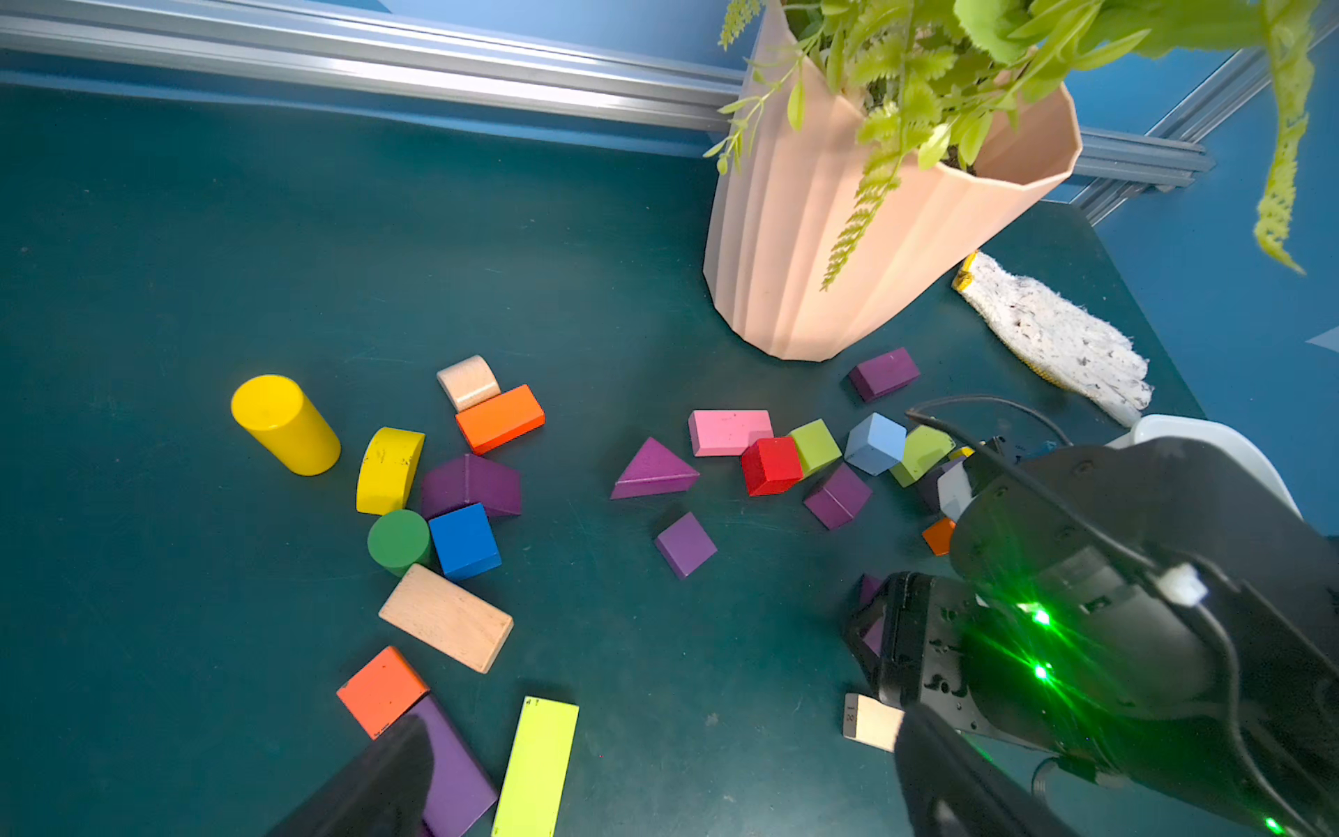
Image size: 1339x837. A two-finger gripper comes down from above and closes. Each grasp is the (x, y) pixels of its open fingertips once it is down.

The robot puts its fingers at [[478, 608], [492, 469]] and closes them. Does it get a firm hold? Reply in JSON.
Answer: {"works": false, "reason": "too_narrow"}

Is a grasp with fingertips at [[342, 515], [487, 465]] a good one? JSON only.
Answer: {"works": false, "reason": "finger_hits_object"}

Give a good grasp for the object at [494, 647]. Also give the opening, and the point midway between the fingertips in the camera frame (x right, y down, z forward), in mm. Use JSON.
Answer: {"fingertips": [[356, 563], [521, 560]], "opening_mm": 87, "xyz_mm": [-124, 57, 268]}

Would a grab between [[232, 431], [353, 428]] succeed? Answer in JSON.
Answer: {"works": true}

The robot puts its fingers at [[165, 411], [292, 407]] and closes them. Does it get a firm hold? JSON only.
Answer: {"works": false, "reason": "finger_hits_object"}

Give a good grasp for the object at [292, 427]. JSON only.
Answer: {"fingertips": [[250, 465], [338, 399]]}

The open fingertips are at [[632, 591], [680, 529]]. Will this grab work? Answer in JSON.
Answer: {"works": false, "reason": "finger_hits_object"}

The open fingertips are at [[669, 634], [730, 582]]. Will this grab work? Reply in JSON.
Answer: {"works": false, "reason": "misses"}

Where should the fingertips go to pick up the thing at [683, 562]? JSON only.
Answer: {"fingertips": [[651, 572], [709, 524]]}

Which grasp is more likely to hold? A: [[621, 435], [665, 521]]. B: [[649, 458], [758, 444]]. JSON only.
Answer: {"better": "A", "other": "finger_hits_object"}

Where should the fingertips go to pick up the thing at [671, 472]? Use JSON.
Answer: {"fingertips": [[641, 437], [653, 509]]}

